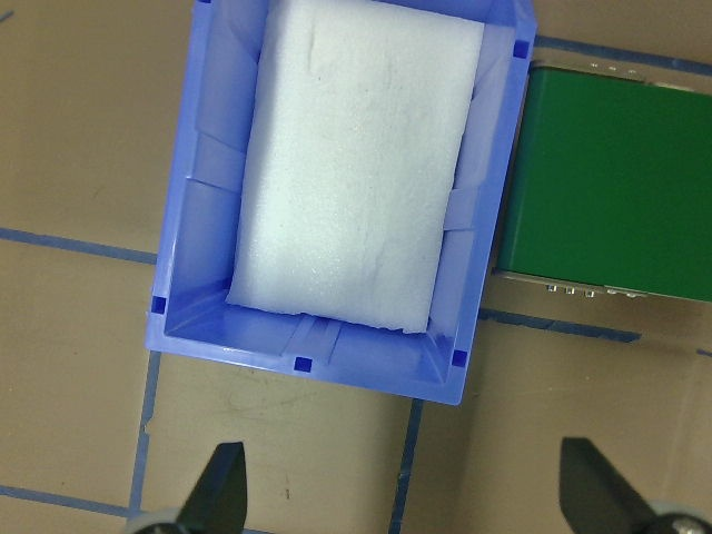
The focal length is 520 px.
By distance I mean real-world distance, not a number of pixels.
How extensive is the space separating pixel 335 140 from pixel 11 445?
405 millimetres

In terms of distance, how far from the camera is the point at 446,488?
468mm

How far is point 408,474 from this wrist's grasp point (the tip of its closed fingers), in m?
0.34

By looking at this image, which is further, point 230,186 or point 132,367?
point 132,367

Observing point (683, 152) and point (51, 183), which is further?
point (51, 183)

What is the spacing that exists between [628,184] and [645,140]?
0.03m

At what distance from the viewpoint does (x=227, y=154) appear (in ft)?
1.23

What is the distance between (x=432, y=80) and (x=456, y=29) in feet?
0.14

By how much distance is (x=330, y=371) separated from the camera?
12.68 inches

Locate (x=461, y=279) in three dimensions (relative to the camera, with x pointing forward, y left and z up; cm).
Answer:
(33.0, -6.5, -0.7)

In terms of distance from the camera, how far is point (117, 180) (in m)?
0.45

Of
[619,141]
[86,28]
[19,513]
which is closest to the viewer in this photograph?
[619,141]

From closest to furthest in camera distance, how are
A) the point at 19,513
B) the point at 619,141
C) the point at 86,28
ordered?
1. the point at 619,141
2. the point at 86,28
3. the point at 19,513

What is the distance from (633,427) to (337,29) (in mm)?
427

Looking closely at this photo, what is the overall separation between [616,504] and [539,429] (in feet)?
1.24

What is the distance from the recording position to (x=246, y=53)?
383mm

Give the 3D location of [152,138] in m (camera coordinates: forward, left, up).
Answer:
(0.448, 0.179, 0.113)

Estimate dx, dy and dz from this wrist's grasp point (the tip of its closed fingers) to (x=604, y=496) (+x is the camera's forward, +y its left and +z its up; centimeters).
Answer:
(-4.1, -4.4, 0.5)

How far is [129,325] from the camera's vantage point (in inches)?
18.14

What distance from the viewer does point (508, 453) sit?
46.5cm

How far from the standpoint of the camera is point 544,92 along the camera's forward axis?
370mm

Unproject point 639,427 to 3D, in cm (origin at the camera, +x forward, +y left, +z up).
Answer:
(46.2, -25.1, -14.3)

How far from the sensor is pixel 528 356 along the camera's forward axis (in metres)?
0.46

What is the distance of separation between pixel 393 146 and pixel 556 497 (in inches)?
13.63

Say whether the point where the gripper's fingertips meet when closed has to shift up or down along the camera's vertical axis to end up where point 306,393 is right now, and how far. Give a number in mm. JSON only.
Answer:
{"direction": "down", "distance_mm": 54}

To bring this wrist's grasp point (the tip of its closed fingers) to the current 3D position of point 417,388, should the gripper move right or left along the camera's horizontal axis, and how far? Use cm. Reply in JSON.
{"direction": "right", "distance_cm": 2.4}
